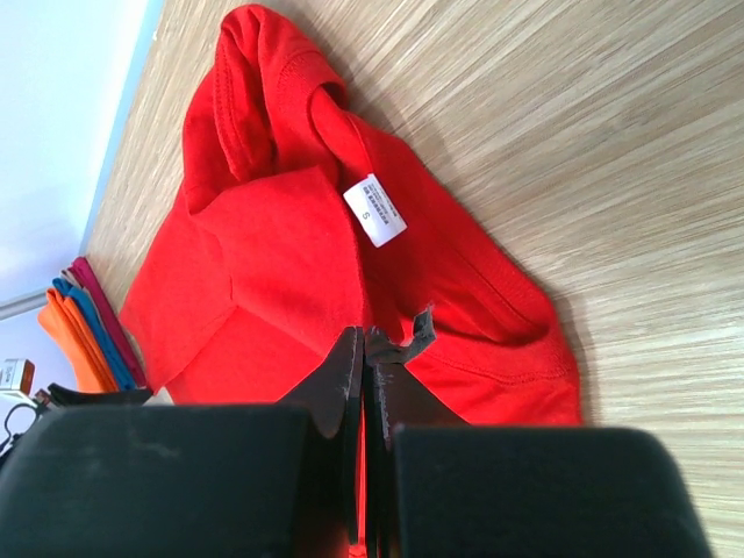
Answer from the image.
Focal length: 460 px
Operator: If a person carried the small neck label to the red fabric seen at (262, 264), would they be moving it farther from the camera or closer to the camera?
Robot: farther
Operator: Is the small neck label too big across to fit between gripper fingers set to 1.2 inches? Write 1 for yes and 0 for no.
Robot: 0
